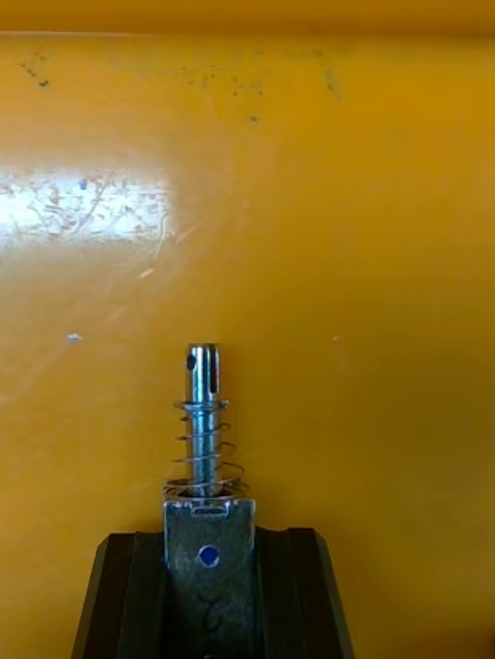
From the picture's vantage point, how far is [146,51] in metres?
0.108

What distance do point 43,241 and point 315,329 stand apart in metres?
0.050

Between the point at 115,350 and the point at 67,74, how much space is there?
0.166 feet

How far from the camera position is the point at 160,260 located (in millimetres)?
109

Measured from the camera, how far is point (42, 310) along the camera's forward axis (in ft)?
0.353

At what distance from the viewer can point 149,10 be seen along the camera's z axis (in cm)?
10.2

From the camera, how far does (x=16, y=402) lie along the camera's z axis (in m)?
0.107

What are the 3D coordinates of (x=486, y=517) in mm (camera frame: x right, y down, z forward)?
(40, 32, 112)

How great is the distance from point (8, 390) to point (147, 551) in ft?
0.116

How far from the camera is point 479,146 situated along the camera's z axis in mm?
112

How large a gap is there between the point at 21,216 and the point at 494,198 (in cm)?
8.4

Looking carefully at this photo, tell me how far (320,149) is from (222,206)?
0.067 ft

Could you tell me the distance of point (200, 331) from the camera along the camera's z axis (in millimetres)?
109

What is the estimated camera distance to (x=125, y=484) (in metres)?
0.109

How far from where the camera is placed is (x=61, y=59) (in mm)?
107

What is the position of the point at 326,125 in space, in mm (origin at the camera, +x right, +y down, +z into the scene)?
(14, -37, 110)

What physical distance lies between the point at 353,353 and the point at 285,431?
0.018 metres

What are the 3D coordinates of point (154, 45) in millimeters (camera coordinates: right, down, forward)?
(-17, -52, 108)
